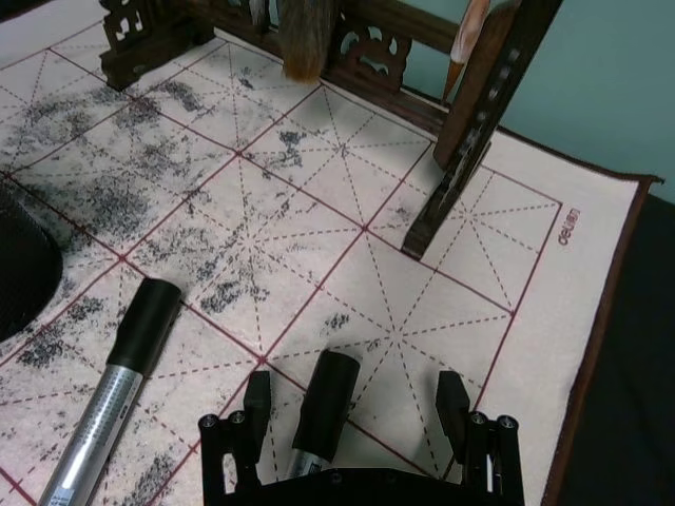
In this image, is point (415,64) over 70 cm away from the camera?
no
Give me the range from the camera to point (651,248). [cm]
26.3 cm
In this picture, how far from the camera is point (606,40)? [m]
0.258 m
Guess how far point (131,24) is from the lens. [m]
0.289 m
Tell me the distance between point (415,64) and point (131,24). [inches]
8.1 in
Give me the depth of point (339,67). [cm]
24.0 cm
